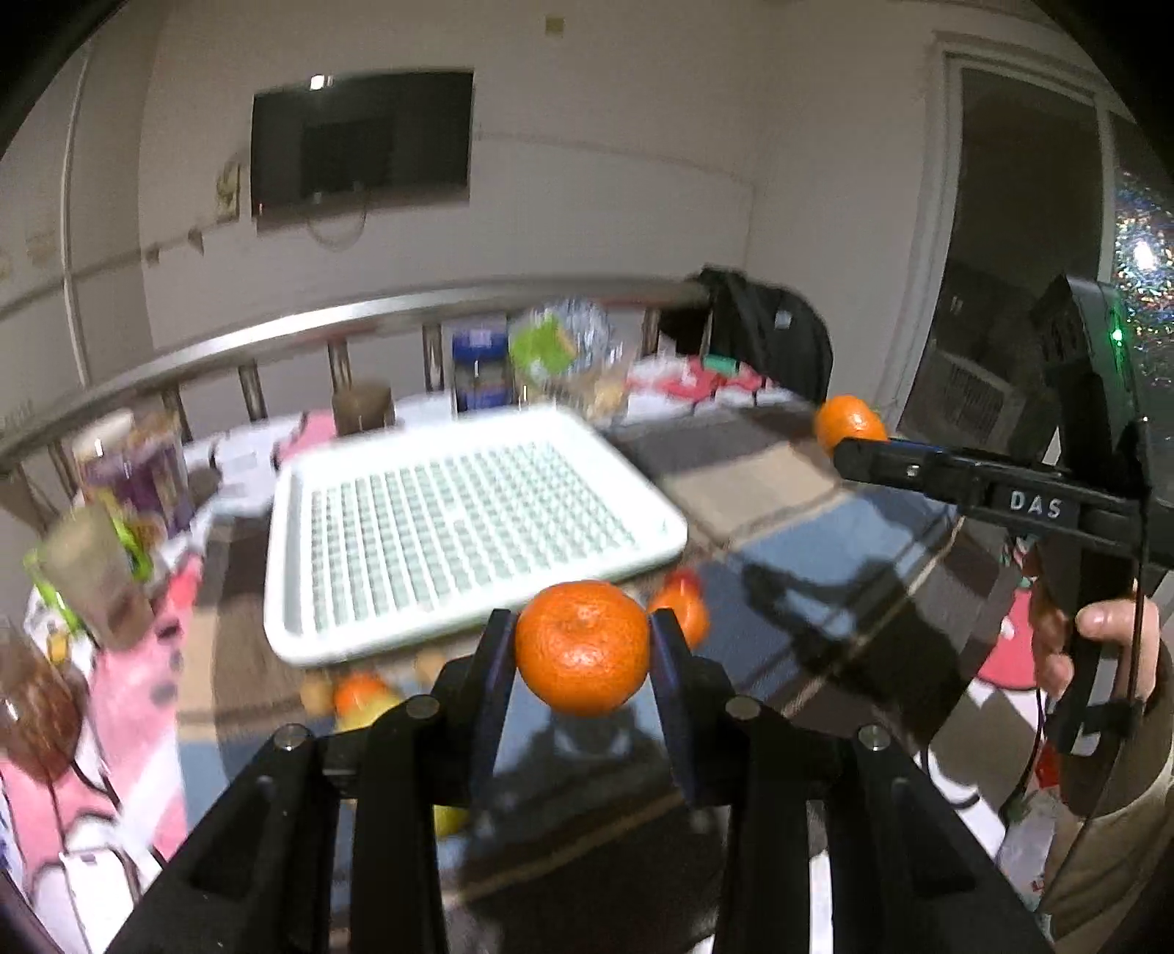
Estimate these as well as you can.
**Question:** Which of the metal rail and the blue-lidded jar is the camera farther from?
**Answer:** metal rail

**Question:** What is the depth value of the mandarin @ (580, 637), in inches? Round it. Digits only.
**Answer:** 4

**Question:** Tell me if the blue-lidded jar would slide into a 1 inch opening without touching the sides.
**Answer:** No

